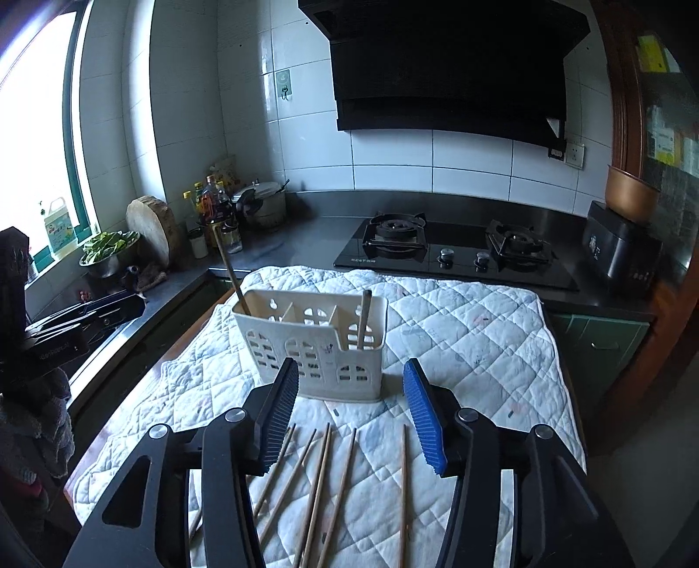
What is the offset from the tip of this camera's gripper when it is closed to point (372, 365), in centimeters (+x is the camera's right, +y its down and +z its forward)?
(2.8, 4.6, 19.3)

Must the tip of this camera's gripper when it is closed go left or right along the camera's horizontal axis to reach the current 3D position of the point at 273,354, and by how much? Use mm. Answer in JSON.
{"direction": "left", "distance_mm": 100}

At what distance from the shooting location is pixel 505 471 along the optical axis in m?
0.242

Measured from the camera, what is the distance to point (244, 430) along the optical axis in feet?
0.234

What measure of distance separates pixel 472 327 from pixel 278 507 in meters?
0.437

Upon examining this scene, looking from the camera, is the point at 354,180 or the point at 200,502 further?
the point at 354,180

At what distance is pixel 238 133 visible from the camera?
1.048 metres

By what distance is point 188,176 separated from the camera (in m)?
0.927

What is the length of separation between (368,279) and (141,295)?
730mm

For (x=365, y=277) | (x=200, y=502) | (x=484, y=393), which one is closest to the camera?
(x=200, y=502)

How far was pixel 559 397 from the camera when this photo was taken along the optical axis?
0.999ft

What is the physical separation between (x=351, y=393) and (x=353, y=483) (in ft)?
0.417

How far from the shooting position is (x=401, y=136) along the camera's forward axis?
2.952 feet

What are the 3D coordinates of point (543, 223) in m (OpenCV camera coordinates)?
(0.809, -0.309, 0.869)

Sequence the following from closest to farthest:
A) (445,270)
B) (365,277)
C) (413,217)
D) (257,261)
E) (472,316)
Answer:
(472,316) < (365,277) < (445,270) < (257,261) < (413,217)

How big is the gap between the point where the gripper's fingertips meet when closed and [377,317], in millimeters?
212

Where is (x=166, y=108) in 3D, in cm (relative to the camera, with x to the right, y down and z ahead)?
(-73.7, -76.8, 69.4)

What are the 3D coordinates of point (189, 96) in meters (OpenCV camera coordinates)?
(-0.701, -0.888, 0.781)

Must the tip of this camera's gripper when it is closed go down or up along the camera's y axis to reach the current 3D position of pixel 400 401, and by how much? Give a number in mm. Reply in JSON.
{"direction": "down", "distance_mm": 112}

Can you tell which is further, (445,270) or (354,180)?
(354,180)

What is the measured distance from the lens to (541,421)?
0.932ft

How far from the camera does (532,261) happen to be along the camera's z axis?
2.298ft

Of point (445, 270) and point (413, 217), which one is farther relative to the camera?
point (413, 217)

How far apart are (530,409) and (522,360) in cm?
10.3

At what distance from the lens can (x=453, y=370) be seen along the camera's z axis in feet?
1.287

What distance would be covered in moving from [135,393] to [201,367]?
0.166m

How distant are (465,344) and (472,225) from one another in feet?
2.356
